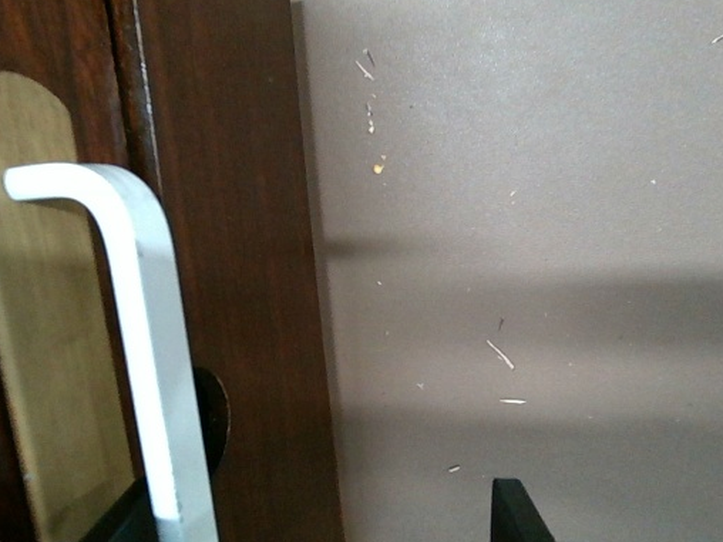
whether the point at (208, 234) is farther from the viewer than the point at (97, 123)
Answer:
Yes
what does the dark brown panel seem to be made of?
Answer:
wood or wood laminate
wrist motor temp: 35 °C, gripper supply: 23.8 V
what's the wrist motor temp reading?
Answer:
35 °C
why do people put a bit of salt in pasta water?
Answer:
It seasons the pasta as it cooks.
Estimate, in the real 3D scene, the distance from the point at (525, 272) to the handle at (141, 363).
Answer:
17.2 cm
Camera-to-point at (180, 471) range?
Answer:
12.4 cm
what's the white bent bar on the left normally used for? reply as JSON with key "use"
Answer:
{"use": "gripping to pull something open or closed"}
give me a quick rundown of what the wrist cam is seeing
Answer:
A white, bent bar that looks like a handle runs down the left side, in front of dark brown wood-look panels and a lighter tan piece. The right side is a plain greyish surface with small bits of debris scattered on it. Dark tips, probably the gripper's, poke in at the bottom edge.
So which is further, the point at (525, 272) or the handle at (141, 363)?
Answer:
The point at (525, 272)
